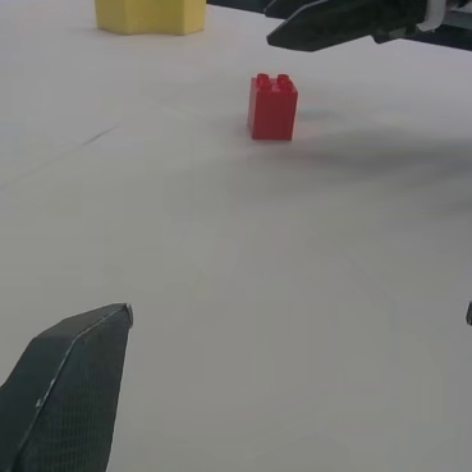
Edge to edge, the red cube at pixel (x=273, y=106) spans 3.3 cm.
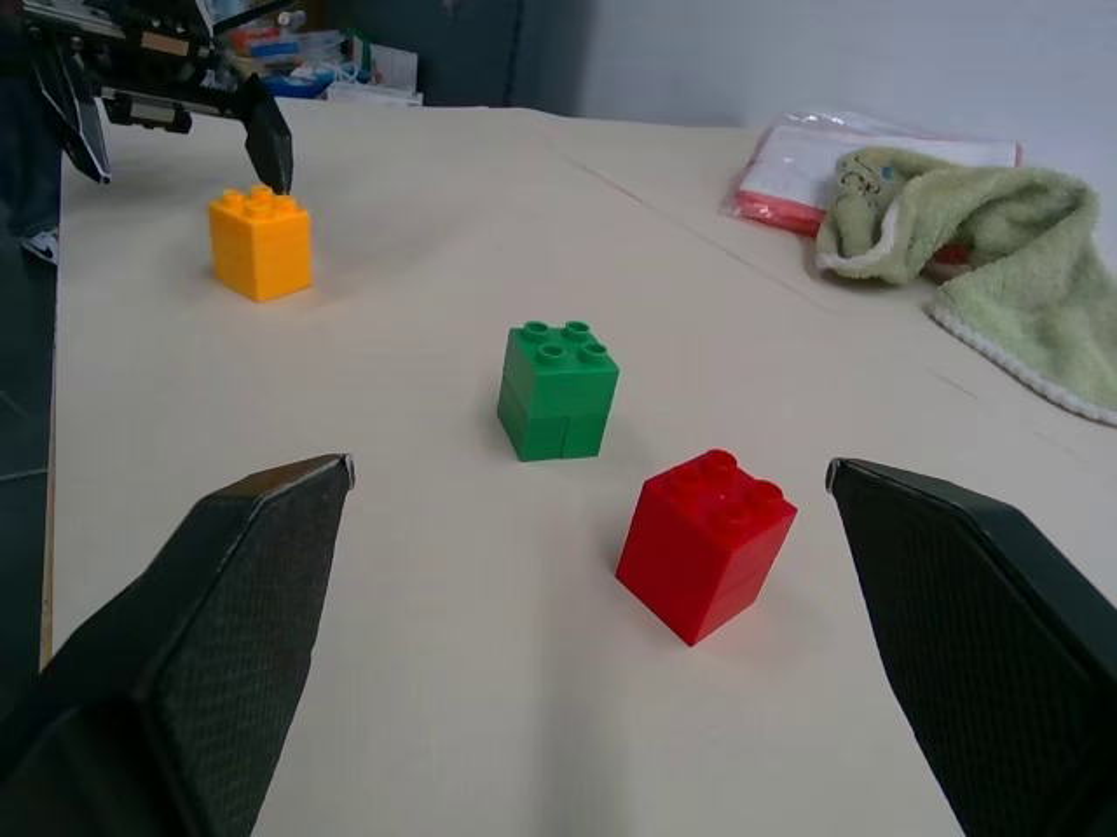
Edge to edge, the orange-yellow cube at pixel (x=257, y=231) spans 4.1 cm.
